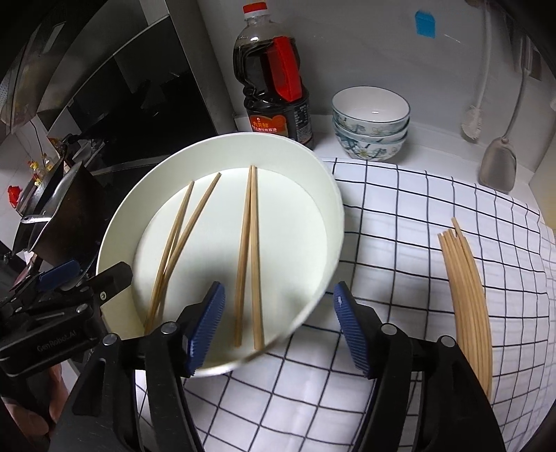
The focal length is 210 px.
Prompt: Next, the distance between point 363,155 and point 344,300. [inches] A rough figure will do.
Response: around 10 in

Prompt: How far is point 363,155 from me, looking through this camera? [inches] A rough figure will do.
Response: around 11 in

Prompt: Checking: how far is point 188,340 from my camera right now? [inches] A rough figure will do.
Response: around 3 in

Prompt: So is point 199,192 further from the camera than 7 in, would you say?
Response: yes

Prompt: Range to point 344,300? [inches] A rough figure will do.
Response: around 4 in

